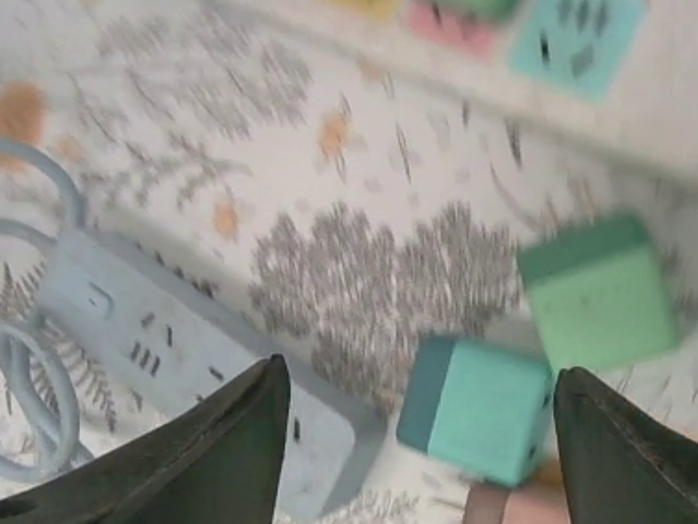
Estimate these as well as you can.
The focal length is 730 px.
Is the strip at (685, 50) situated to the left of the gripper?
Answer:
No.
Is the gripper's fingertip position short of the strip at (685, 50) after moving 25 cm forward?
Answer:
No.
